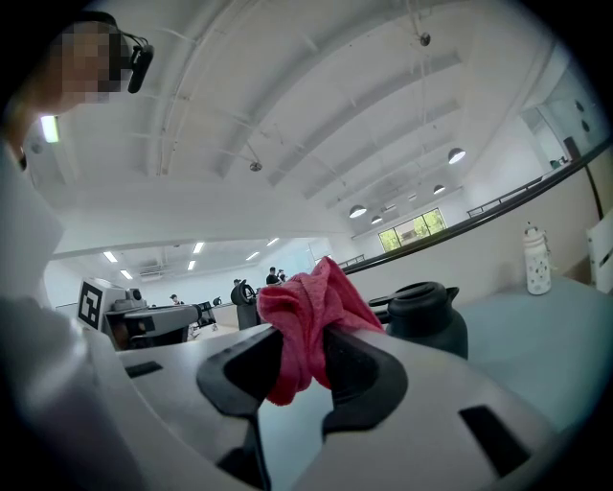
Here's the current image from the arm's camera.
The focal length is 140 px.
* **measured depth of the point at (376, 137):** 305 cm
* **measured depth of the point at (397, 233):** 548 cm
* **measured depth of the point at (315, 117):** 225 cm
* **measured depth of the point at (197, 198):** 223 cm
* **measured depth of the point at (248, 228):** 297 cm
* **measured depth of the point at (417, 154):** 359 cm
